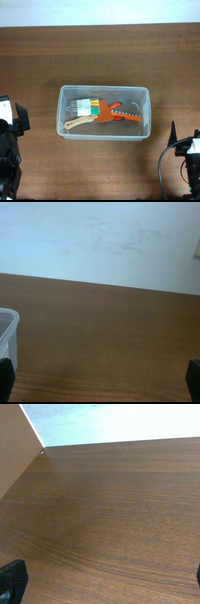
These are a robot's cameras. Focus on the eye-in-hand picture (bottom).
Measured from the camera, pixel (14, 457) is 0.616 meters away.
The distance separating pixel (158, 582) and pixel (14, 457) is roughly 0.576 meters.
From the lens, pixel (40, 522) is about 0.455 meters away.
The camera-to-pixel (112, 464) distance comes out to 0.526 meters.
